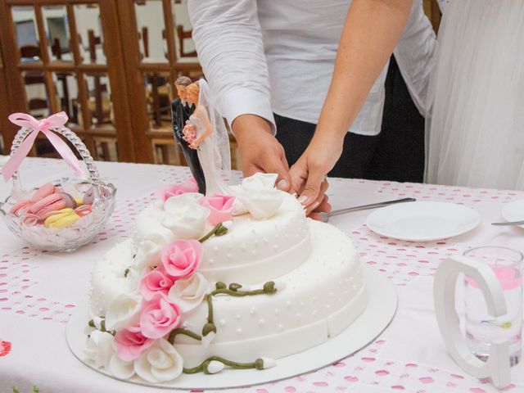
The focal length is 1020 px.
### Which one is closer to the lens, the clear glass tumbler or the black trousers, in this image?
the clear glass tumbler

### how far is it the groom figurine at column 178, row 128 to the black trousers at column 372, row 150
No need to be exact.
0.8 m

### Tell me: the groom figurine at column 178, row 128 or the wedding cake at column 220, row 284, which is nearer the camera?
the wedding cake

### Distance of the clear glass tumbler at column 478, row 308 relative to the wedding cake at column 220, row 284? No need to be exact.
0.3 m

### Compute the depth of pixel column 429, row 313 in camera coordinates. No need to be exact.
1.3 m

